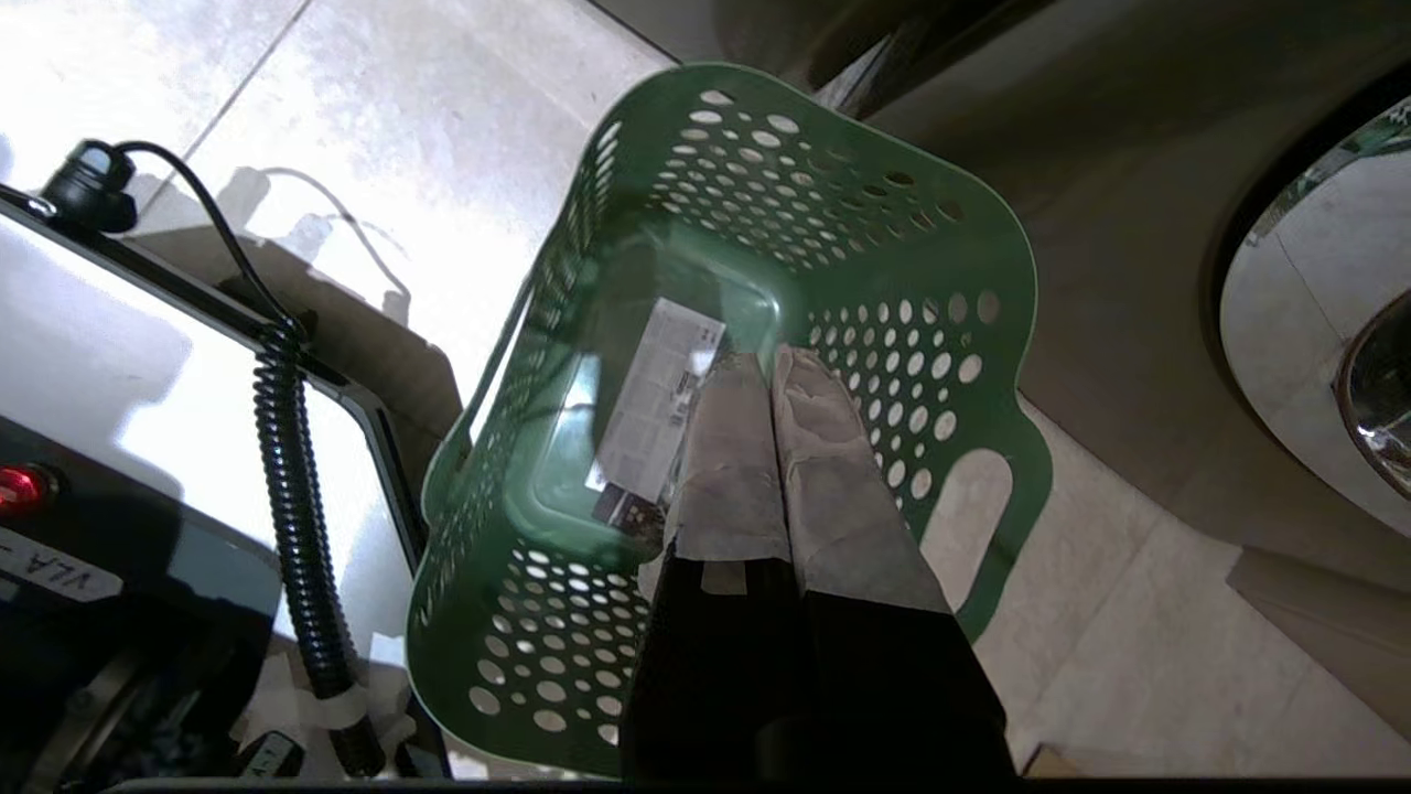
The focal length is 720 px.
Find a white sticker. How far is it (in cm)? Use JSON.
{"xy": [674, 356], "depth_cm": 65.3}
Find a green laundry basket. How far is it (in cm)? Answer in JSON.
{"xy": [884, 235], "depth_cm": 48.9}
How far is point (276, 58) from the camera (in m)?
0.562
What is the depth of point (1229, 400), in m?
0.467
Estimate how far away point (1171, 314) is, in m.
0.428
